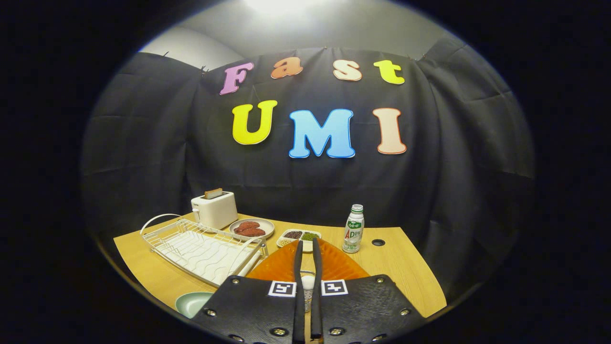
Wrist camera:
Verify: the bottle @ (352, 229) has smaller depth from the camera than the toaster @ (214, 208).
yep
Which of the divided tray @ (291, 235) or the orange plate @ (334, 263) is the shorter distance from the camera?
orange plate
How far are the toaster @ (214, 208) and the divided tray @ (291, 235) from each other, in millimetres? Leave out the unit.
345
Please report the distance between the lens and the spot at (342, 168). Give it in millimetres. Leave out the unit.
777
Now find how far the wooden table @ (410, 276) is from the orange plate @ (334, 263). Give it in millimetres. Leave out the unit.
415
Which object lies further away from the lens, the spot at (259, 72) or the wooden table @ (410, 276)?
spot at (259, 72)
